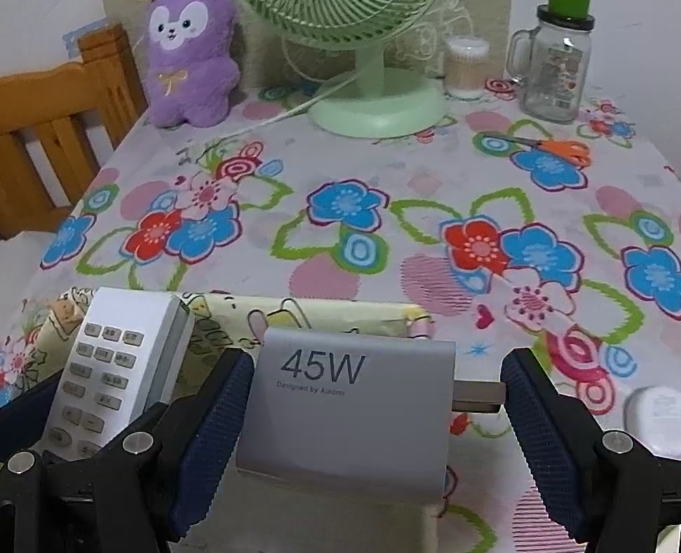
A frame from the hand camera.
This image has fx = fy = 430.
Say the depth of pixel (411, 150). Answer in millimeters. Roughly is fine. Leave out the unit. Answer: 439
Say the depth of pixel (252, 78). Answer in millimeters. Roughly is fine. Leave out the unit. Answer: 582
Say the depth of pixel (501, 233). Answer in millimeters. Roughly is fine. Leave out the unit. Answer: 345
